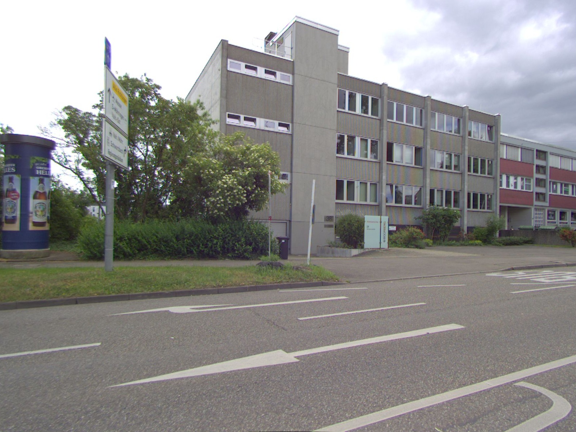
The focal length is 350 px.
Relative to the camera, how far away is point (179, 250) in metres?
13.6

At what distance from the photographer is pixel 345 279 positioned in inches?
404

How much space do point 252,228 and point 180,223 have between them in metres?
2.80

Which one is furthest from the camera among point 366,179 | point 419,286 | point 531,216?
point 531,216

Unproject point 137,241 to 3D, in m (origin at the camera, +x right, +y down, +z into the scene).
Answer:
(-5.60, 0.91, 13.22)

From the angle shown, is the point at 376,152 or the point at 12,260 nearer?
the point at 12,260

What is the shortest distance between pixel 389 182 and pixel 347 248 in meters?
15.2

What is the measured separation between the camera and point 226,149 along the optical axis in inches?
597

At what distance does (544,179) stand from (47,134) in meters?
47.2

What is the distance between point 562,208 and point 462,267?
40.4m

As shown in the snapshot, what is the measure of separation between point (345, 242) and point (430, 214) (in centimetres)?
1054

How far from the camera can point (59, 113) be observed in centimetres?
1490

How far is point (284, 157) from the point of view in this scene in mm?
24020

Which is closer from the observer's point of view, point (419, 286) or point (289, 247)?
point (419, 286)

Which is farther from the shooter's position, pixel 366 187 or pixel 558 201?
pixel 558 201

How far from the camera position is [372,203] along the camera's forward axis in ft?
90.5

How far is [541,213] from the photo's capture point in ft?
134

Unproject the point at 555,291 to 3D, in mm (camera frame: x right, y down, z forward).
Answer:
(6270, 1709, 8230)

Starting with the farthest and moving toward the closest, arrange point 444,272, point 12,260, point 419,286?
point 444,272 → point 12,260 → point 419,286

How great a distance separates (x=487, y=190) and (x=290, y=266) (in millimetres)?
31144

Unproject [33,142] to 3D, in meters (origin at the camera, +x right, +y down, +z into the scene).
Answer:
(-8.99, -2.52, 12.63)

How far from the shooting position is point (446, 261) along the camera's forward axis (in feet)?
46.4

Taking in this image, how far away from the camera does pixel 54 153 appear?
14.6m
